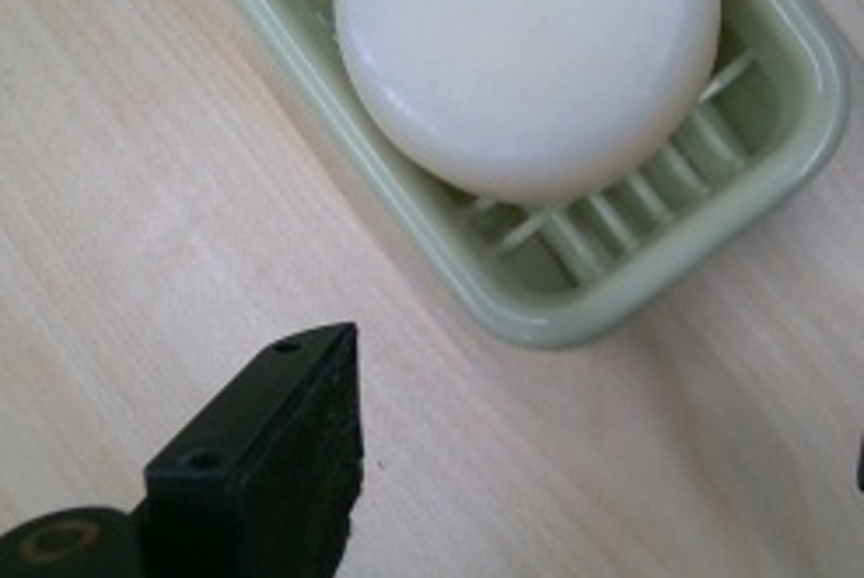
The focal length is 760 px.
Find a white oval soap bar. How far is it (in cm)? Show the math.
Position in the image: (526, 5)
Opposite edges: (344, 49), (711, 49)
Apparent span = 711 − 344 = 367 px
Real span ≈ 6.0 cm
Depth = focal length × real span ÷ apparent span = 760 × 6.0 ÷ 367 = 12.4 cm
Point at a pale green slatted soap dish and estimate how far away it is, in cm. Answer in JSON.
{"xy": [550, 271], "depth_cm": 16.9}
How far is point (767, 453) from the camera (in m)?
0.17
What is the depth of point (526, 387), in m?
0.18
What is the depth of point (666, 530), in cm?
17.5
